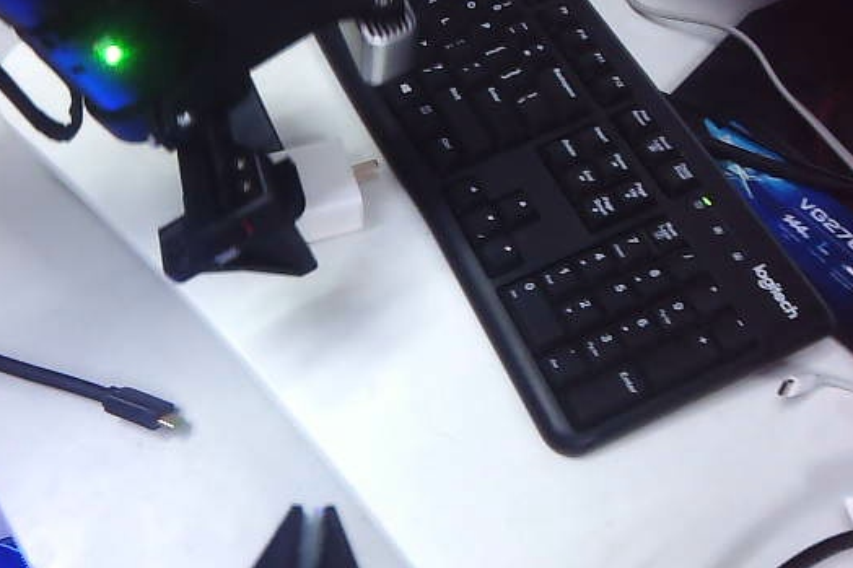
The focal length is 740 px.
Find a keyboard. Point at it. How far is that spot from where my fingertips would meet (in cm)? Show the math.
Where the fingertips would meet: at (311, 516), depth ≈ 9.6 cm
Keyboard: at (619, 272), depth ≈ 36.3 cm
Forward = object depth − fingertip depth = 36.3 − 9.6 = 26.7 cm
Right of the fingertips ≈ 12.6 cm
Down from the fingertips ≈ -1.6 cm
Total distance = √(forward² + right² + down²) = √(26.7² + 12.6² + (-1.6)²) = 29.6 cm
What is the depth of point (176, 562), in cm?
33.9
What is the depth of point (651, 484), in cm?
33.9
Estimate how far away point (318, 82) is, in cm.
45.1
